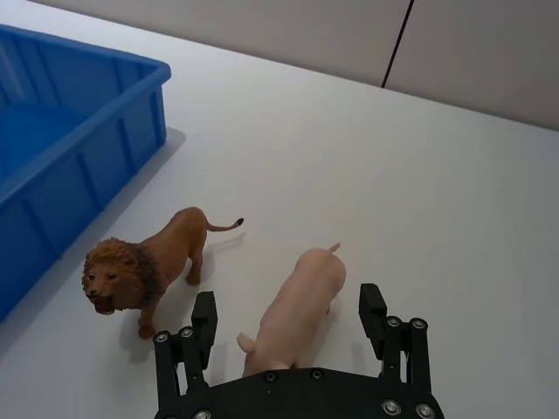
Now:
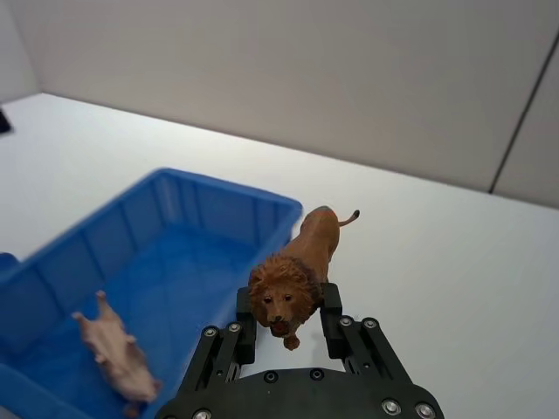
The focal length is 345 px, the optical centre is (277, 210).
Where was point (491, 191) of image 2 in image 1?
[383, 86]
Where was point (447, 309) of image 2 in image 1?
[325, 179]
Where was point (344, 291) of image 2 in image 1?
[221, 165]
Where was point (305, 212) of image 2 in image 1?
[188, 97]
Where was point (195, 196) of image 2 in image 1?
[42, 63]
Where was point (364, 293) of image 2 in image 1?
[243, 168]
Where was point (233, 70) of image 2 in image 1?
out of view
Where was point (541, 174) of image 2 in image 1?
[427, 65]
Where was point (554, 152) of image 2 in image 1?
[437, 40]
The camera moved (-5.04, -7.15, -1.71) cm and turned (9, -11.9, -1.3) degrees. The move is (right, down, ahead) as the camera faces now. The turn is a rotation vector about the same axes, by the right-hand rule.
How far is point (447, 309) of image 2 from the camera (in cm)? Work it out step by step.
Match in image 1: (325, 179)
Lens distortion: small
Without the rotation = (325, 179) rotated by (-9, 11.9, 1.3) degrees = (401, 235)
Disparity in y = 235 - 309 = -74 px
Pixels from centre = 235 - 210 = 25 px
Depth = (focal length * move down - pixels from centre * move ahead) / disparity = (345 * (-7.15) - 25 * (-1.71)) / (-74) = (-2466.75 - (-42.75)) / (-74) = -2424 / (-74) = 32.8 cm
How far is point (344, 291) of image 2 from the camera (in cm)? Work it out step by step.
Match in image 1: (221, 165)
Lens distortion: small
Without the rotation = (221, 165) rotated by (-9, 11.9, 1.3) degrees = (294, 219)
Disparity in y = 219 - 291 = -72 px
Pixels from centre = 219 - 210 = 9 px
Depth = (focal length * move down - pixels from centre * move ahead) / disparity = (345 * (-7.15) - 9 * (-1.71)) / (-72) = (-2466.75 - (-15.39)) / (-72) = -2451.36 / (-72) = 34.0 cm
